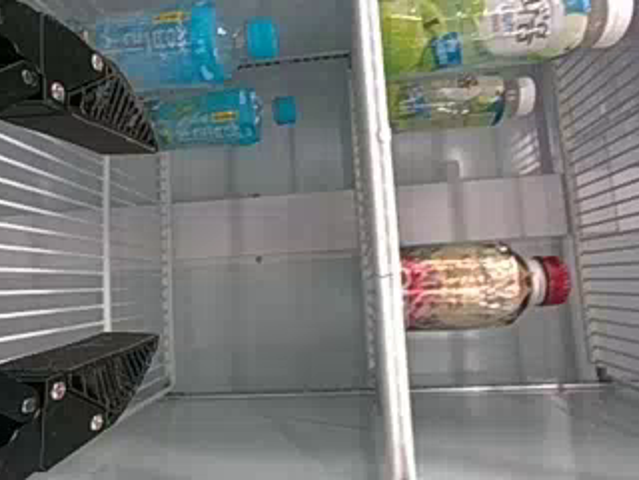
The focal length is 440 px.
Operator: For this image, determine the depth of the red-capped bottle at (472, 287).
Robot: Roughly 311 millimeters
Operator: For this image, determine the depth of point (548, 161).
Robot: Roughly 619 millimeters
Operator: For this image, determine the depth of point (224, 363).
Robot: Roughly 616 millimeters
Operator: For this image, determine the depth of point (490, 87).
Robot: Roughly 452 millimeters
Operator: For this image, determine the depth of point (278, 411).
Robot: Roughly 507 millimeters
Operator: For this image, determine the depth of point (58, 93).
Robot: Roughly 123 millimeters
